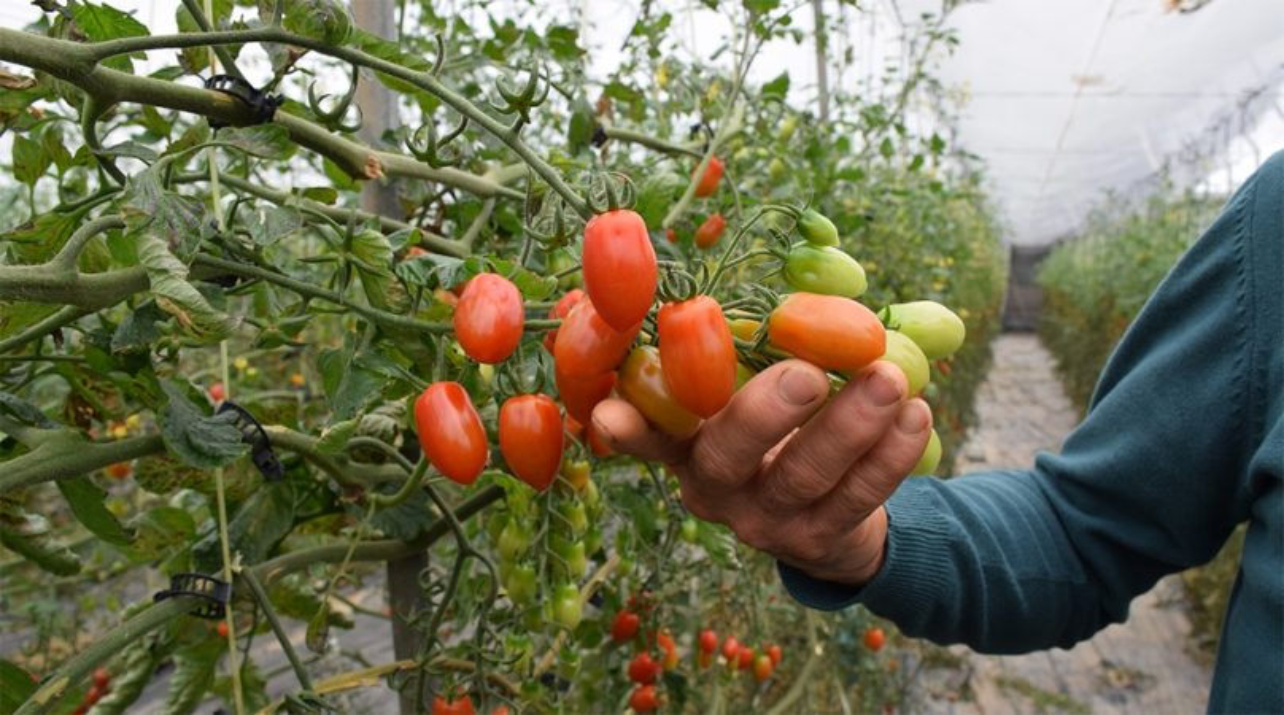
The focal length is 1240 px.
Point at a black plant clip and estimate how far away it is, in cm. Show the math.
Position in the image: (247, 97)
Edges: (205, 83), (275, 110)
Apparent size = √((275 − 205)² + (110 − 83)²) = 75 px
Real size ≈ 3.2 cm
Depth = focal length × real size ÷ apparent size = 1240 × 3.2 ÷ 75 = 52.9 cm
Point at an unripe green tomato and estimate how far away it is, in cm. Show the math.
Position in the image: (823, 270)
Edges: (785, 259), (865, 283)
Apparent size = √((865 − 785)² + (283 − 259)²) = 84 px
Real size ≈ 3.4 cm
Depth = focal length × real size ÷ apparent size = 1240 × 3.4 ÷ 84 = 50.2 cm
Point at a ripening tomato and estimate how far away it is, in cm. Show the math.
Position in the image: (827, 331)
Edges: (768, 318), (885, 345)
Apparent size = √((885 − 768)² + (345 − 318)²) = 120 px
Real size ≈ 4.6 cm
Depth = focal length × real size ÷ apparent size = 1240 × 4.6 ÷ 120 = 47.5 cm
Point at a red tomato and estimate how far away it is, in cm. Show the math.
Position in the image: (698, 355)
Edges: (687, 301), (709, 417)
Apparent size = √((709 − 687)² + (417 − 301)²) = 118 px
Real size ≈ 4.4 cm
Depth = focal length × real size ÷ apparent size = 1240 × 4.4 ÷ 118 = 46.2 cm
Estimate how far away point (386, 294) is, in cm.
53.2
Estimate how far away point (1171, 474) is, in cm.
77.0
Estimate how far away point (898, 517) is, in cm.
75.4
